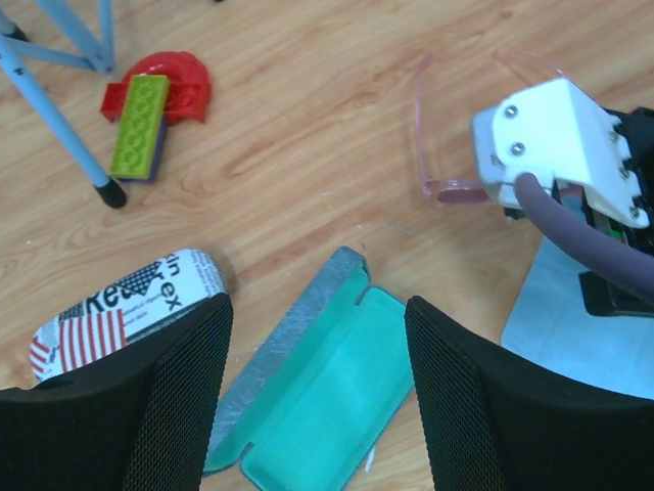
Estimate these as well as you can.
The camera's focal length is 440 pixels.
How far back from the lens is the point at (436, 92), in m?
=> Around 0.386 m.
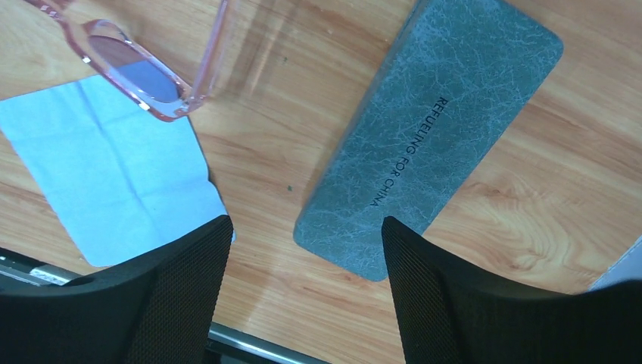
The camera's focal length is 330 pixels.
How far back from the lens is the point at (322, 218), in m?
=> Around 0.188 m.
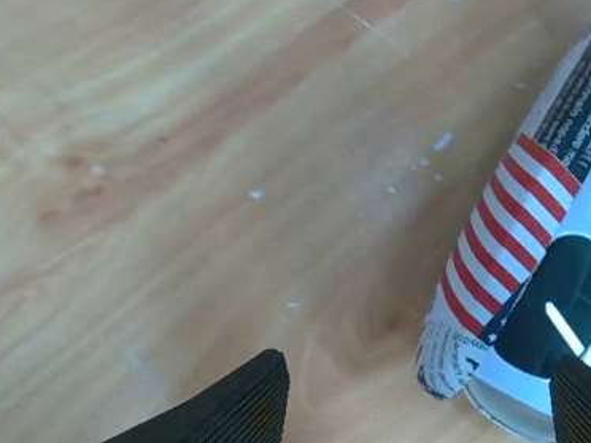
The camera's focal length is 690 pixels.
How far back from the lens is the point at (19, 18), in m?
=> Around 0.240 m.
